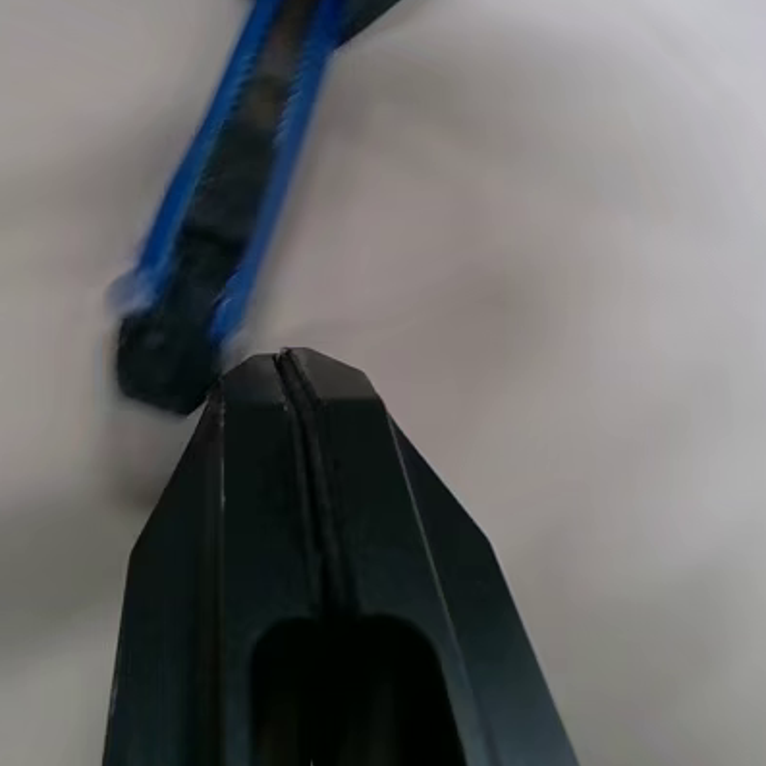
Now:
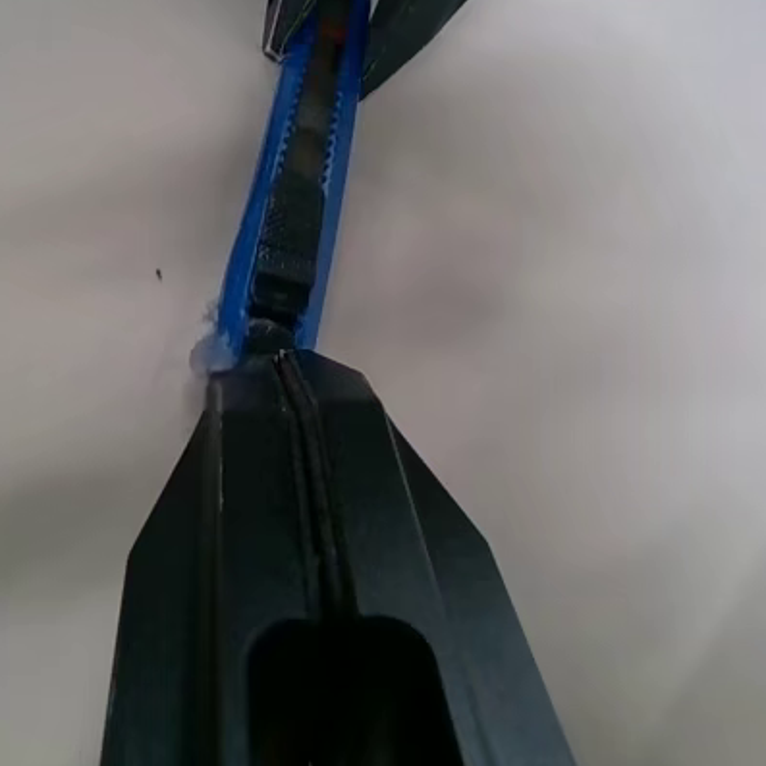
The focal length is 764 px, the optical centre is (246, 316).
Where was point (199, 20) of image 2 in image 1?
out of view
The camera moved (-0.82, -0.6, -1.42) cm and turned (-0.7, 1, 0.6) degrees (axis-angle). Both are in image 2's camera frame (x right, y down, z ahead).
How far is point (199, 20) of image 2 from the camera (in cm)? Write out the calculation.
In image 1: out of view, so can't triangulate
Depth ~ 14.7 cm
